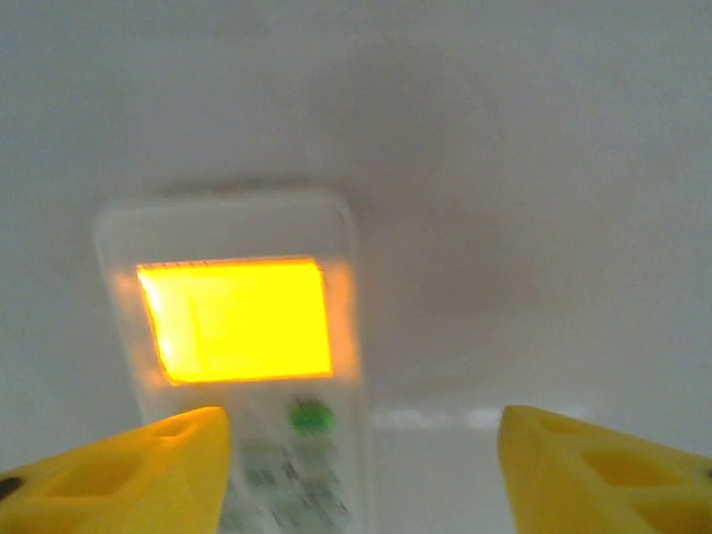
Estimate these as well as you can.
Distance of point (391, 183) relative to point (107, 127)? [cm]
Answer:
6.5
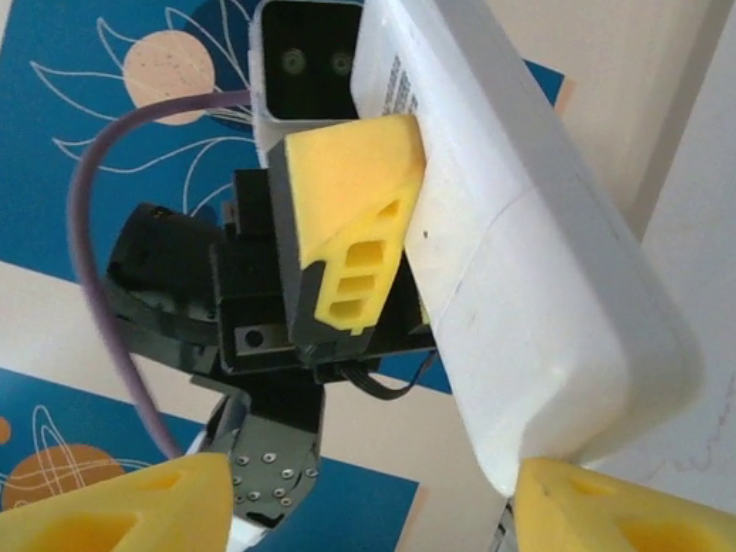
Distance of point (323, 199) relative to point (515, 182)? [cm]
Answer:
5.1
